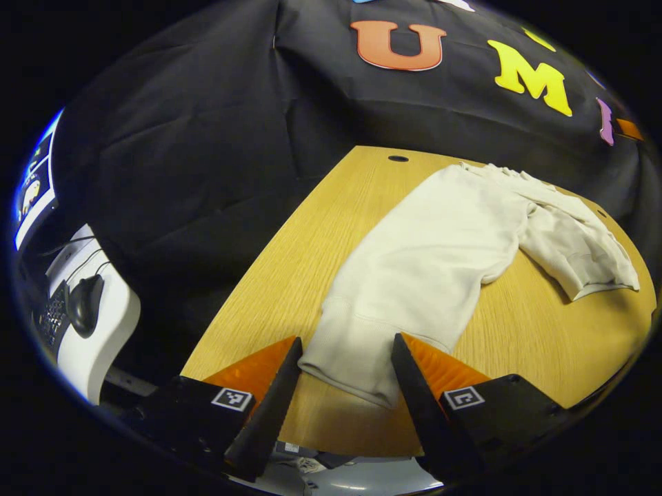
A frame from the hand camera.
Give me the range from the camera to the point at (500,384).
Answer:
about 2.1 inches
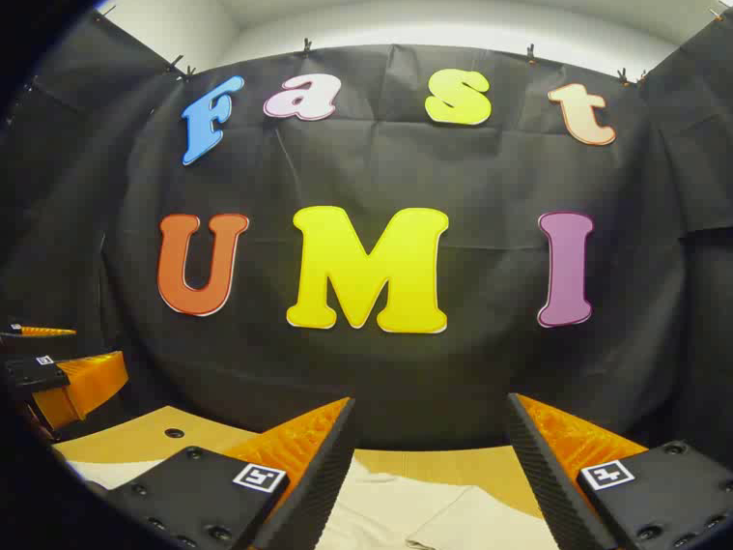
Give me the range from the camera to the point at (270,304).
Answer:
about 27.5 inches
